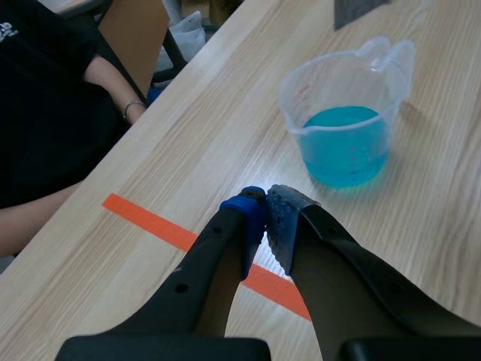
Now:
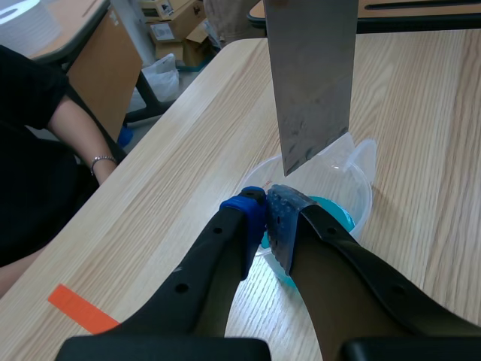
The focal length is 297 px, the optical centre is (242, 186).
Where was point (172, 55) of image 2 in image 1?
[198, 12]
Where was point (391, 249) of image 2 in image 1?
[422, 154]
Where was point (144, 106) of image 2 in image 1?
[171, 66]
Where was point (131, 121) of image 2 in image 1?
[158, 81]
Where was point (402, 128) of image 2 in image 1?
[441, 49]
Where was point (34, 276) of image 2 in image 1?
[89, 188]
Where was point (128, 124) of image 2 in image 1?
[155, 84]
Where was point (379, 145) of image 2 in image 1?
[416, 66]
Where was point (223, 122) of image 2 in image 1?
[258, 54]
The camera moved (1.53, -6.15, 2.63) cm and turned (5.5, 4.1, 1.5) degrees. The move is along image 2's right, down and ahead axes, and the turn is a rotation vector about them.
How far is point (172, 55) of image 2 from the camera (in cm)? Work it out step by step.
Match in image 1: (198, 12)
Lens distortion: small
Corrected for the turn = (198, 12) rotated by (-5.5, -4.1, -1.5) degrees = (175, 48)
Disparity in y = 48 - 55 = -7 px, too small to triangulate
Depth by eye ≈ 203.8 cm
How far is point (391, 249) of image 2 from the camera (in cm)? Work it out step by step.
Match in image 1: (422, 154)
Lens distortion: small
Corrected for the turn = (422, 154) rotated by (-5.5, -4.1, -1.5) degrees = (393, 179)
Disparity in y = 179 - 249 = -70 px
Pixels from centre = 179 - 186 = -7 px
Depth = (focal length * move down - pixels from centre * move ahead) / disparity = (297 * (-6.15) - (-7) * 2.63) / (-70) = (-1826.55 - (-18.41)) / (-70) = -1808.14 / (-70) = 25.8 cm
